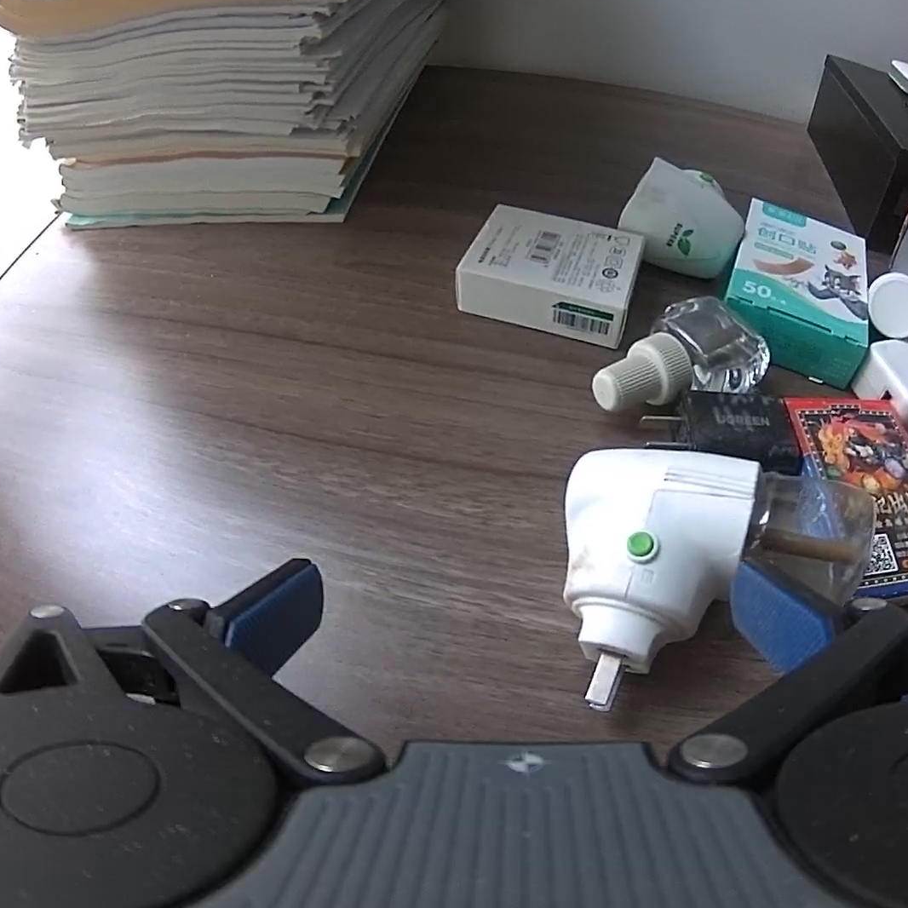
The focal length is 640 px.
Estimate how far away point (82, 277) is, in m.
0.30
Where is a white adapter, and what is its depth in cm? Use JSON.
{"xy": [905, 381], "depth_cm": 24.4}
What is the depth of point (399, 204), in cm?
34.7
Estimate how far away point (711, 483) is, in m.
0.17
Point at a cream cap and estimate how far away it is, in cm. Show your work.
Position in the image: (680, 359)
Edge pixels: (604, 409), (684, 348)
Apparent span = sqrt((684 - 604)^2 + (409 - 348)^2) = 101 px
True span ≈ 4.0 cm
Depth = focal length * true span / apparent span = 640 * 4.0 / 101 = 25.3 cm
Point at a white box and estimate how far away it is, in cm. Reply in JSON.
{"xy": [547, 274], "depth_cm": 26.9}
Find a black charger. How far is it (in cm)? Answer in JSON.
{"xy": [737, 425], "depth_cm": 22.8}
